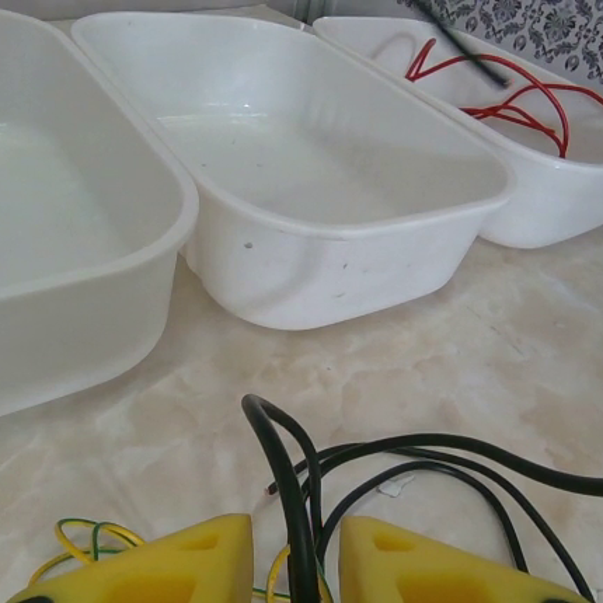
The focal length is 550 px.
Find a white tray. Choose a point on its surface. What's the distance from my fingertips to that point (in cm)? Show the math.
Where the fingertips would meet: at (296, 542), depth ≈ 9.4 cm
White tray: at (349, 197), depth ≈ 34.6 cm
Ahead = object depth - fingertip depth = 34.6 - 9.4 = 25.2 cm
Right of the fingertips ≈ 3.5 cm
Down from the fingertips ≈ -12.5 cm
Distance = sqrt(ahead^2 + right^2 + down^2) = sqrt(25.2^2 + 3.5^2 + (-12.5)^2) = 28.3 cm
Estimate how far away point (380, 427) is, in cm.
21.9
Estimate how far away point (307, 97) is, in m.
0.381
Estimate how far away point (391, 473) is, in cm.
20.1
